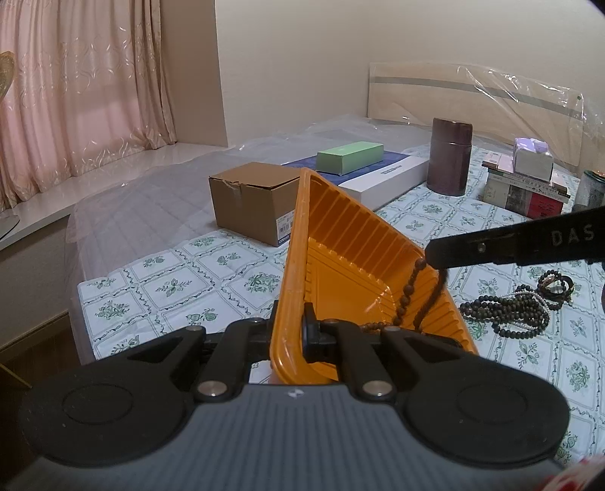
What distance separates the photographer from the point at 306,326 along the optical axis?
10.2 cm

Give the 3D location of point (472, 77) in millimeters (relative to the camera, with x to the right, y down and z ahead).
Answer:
(1109, -1014, 1283)

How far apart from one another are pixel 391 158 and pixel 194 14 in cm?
125.6

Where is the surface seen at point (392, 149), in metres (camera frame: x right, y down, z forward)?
(0.376, -0.348, 1.012)

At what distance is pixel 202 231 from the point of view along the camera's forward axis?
0.521 m

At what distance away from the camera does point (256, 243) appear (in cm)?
47.1

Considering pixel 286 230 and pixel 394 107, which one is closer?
pixel 286 230

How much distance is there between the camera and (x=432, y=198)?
60.6 cm

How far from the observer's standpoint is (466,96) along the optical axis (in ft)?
4.497

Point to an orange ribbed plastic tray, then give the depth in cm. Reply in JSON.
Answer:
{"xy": [352, 257], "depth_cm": 34.0}

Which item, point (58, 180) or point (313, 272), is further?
point (58, 180)

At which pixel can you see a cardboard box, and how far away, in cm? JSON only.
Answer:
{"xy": [253, 200], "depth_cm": 44.8}

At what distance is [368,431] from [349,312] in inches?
9.11

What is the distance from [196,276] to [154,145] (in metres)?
1.522

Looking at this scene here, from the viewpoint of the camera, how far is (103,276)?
1.319 feet

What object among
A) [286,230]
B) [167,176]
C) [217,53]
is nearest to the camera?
[286,230]

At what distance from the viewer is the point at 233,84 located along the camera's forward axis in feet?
3.756

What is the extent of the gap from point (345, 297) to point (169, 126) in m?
1.745

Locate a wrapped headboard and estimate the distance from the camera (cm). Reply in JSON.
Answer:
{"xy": [473, 102], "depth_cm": 135.2}

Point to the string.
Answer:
(408, 291)

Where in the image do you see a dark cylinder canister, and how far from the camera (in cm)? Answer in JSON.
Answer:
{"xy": [450, 157], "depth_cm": 59.4}

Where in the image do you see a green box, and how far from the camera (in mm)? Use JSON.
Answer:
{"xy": [350, 157], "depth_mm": 601}

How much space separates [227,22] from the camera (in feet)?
3.232
